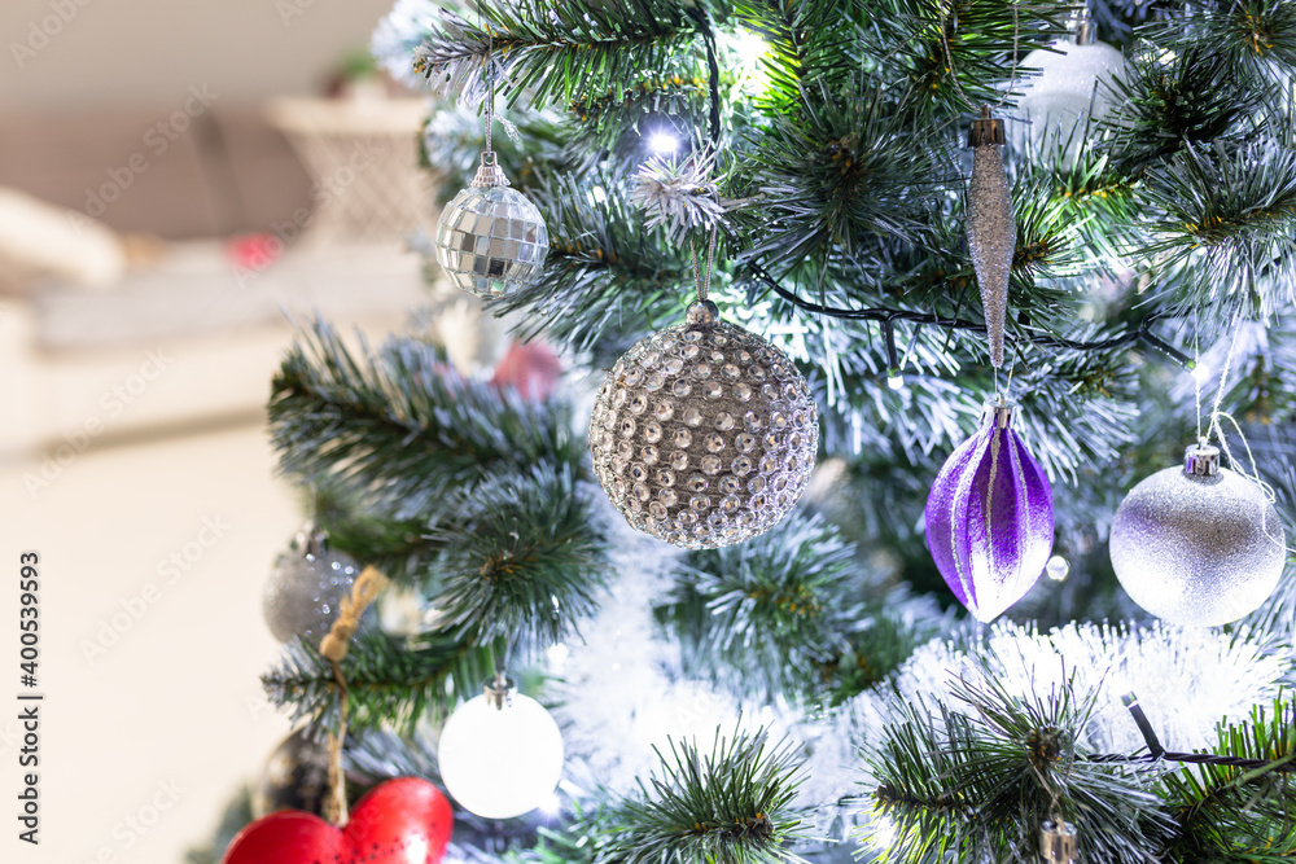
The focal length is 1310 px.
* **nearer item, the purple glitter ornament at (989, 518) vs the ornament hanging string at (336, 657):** purple glitter ornament
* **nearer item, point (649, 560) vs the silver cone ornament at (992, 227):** silver cone ornament at (992, 227)
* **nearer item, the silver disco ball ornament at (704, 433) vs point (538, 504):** silver disco ball ornament at (704, 433)
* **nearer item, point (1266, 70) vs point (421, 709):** point (1266, 70)
